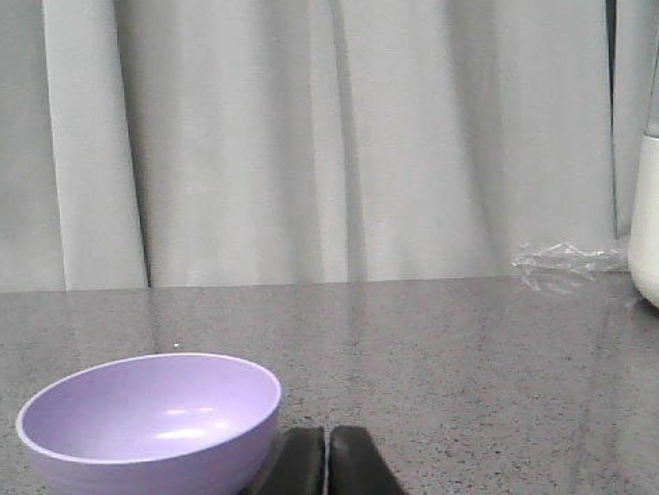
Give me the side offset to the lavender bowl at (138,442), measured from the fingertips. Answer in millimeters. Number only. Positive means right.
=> -106
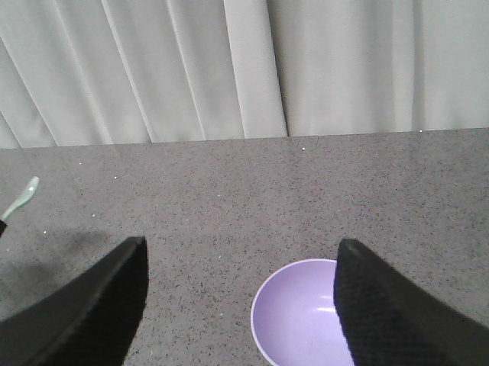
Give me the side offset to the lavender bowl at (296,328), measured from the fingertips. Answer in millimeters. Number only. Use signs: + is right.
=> +57
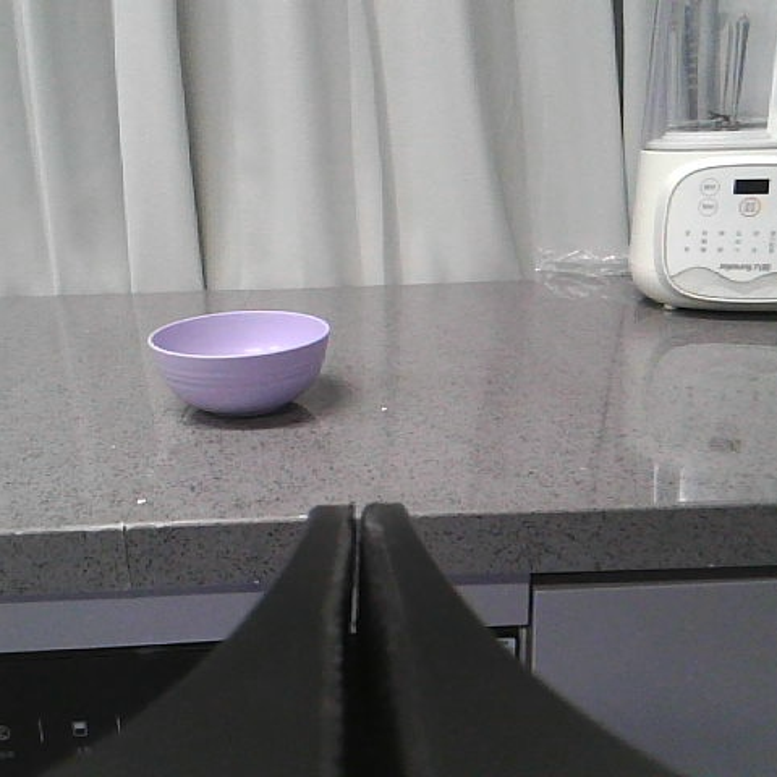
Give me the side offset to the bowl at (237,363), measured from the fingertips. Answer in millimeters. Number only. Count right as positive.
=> -76
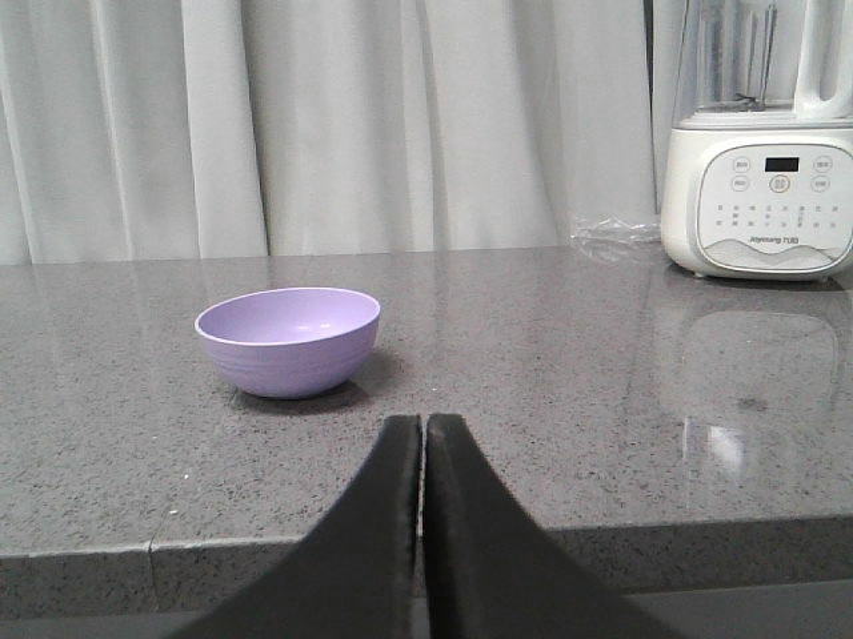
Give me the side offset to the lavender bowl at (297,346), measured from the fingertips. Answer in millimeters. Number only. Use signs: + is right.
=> -78
